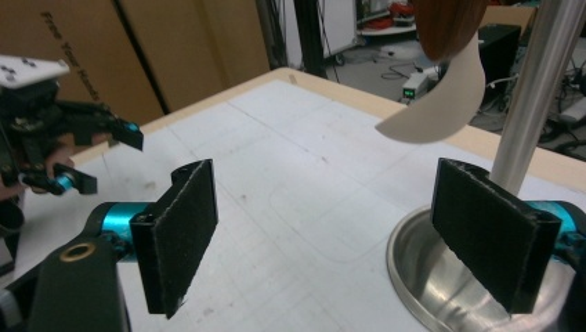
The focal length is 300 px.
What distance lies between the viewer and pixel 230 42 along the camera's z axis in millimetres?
1910

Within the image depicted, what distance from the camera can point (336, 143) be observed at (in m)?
0.436

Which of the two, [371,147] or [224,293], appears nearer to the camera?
[224,293]

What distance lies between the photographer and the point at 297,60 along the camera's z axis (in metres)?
2.176

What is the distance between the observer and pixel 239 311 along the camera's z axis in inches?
10.16

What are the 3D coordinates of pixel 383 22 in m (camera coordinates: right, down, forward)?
(0.808, -1.278, 2.686)

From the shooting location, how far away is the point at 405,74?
7.051 ft

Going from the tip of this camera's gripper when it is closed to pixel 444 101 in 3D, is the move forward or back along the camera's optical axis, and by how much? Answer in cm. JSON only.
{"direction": "forward", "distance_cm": 8.6}

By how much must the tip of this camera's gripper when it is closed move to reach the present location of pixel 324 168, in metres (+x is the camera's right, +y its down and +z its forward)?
(0.031, -0.003, 0.284)

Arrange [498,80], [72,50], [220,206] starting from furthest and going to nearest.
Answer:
[72,50], [498,80], [220,206]

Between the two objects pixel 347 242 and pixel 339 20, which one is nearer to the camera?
pixel 347 242

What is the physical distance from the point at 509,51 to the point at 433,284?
166.8 cm

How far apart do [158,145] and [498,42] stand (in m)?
1.577

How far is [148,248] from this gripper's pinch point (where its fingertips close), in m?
0.064

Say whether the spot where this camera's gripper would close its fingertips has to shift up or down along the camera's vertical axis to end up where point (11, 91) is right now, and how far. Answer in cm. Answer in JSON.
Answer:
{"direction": "up", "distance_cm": 7.3}

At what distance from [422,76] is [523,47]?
50.5cm

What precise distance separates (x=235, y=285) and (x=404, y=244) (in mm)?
162

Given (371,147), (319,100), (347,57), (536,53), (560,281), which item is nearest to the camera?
(536,53)

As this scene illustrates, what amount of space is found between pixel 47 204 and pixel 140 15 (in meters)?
1.488

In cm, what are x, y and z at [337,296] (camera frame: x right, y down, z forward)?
(3.8, 11.1, 25.4)

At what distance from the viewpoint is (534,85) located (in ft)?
0.515

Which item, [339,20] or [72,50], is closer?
[72,50]

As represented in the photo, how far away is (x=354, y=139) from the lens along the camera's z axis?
17.17 inches

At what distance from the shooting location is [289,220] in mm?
333

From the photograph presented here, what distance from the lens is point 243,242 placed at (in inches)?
12.57

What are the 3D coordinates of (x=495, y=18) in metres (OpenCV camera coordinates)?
(1.410, -1.023, 2.081)

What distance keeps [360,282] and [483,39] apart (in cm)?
161.8
